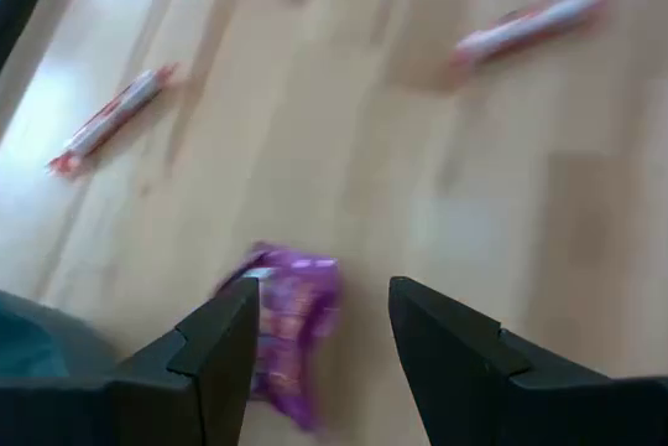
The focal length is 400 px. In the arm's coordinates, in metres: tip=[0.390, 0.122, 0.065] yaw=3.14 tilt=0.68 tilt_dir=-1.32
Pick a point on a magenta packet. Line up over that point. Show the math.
Magenta packet: pixel (290, 328)
Where the gripper would land: (350, 319)
Offset right in the picture ≈ -0.023 m
Offset up in the picture ≈ -0.005 m
Picture right, in the arm's axes = (cos(yaw), sin(yaw)) = (cos(3.14), sin(3.14)) = (-1.000, 0.002)
Picture up, in the arm's axes = (-sin(yaw), cos(yaw)) = (-0.002, -1.000)
Move = offset right × picture right + offset up × picture up = -0.023 × (-1.000, 0.002) + (-0.005) × (-0.002, -1.000) = (0.023, 0.005) m
Target = tip + move = (0.390, 0.122) + (0.023, 0.005) = (0.413, 0.127) m
Length of the move = √(0.023² + 0.005²) = 0.024 m
Lined up already (within 0.02 m)? 0.024 ≥ 0.02, so no
